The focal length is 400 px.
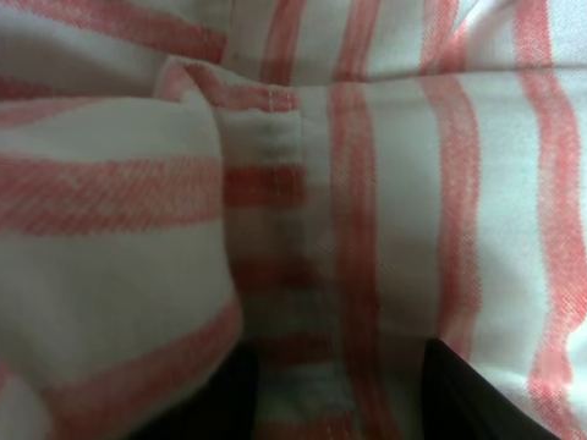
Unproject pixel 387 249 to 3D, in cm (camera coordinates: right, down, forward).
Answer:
(2.1, 0.7, 8.8)

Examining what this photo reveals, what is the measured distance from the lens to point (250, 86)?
0.297ft

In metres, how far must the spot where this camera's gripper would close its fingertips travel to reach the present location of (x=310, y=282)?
0.02

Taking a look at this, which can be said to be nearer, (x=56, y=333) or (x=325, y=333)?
(x=56, y=333)

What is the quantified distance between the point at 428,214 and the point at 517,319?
0.03 m

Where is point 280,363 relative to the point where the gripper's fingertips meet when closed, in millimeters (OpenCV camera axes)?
(-11, -1, -3)

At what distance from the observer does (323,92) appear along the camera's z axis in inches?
3.56

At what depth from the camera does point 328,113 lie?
8.9cm

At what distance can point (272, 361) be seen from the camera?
91mm

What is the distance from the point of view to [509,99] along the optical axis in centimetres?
8.6

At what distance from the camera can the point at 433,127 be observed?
86mm

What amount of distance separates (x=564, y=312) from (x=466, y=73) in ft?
0.20

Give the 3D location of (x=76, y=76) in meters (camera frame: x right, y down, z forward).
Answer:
(-0.047, -0.031, 0.091)

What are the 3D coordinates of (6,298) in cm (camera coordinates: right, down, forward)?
(-4.8, 1.3, 7.1)

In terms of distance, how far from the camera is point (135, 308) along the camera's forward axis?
74mm

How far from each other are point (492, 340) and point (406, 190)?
0.04 metres

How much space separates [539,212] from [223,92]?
0.08 metres

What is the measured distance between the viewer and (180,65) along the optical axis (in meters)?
0.09

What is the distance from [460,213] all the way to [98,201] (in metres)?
0.07

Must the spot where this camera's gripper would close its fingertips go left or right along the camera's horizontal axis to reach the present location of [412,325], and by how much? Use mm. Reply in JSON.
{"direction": "right", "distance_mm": 20}

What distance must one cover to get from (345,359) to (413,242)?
3.1 cm

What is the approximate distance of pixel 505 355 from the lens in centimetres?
8.9
